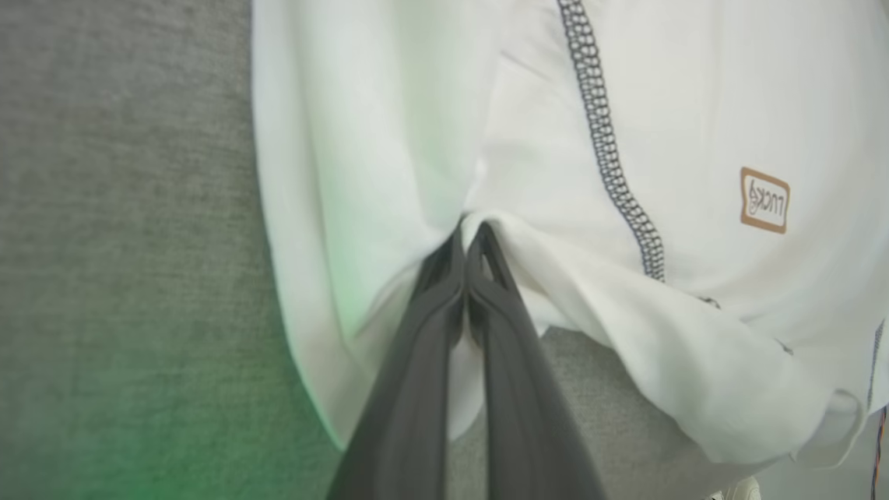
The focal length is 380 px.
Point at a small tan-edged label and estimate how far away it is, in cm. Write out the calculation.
Position in the image: (764, 189)
Edge pixels: (759, 227), (766, 175)
Size in the image = √((766 - 759)² + (227 - 175)²) = 52 px
Real size ≈ 2.4 cm
Depth = focal length · real size / size in the image = 380 · 2.4 / 52 = 17.5 cm
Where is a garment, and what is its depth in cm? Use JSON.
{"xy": [705, 189], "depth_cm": 14.7}
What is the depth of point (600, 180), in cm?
12.3
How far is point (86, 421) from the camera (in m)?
0.065
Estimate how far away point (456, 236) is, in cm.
9.7
